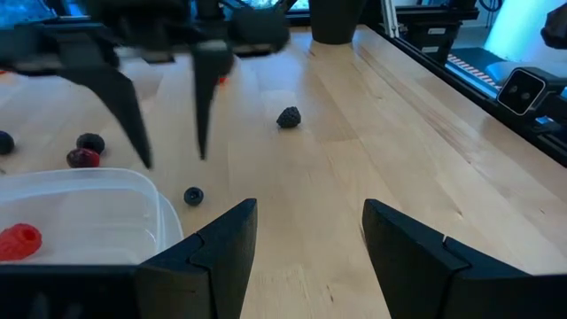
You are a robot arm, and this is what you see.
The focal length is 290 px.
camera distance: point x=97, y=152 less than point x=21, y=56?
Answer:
no
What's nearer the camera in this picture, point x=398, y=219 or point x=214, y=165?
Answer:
point x=398, y=219
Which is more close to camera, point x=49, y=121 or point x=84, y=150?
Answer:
point x=84, y=150
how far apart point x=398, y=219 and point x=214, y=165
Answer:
approx. 21.9cm
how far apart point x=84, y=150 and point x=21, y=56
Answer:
approx. 10.8cm
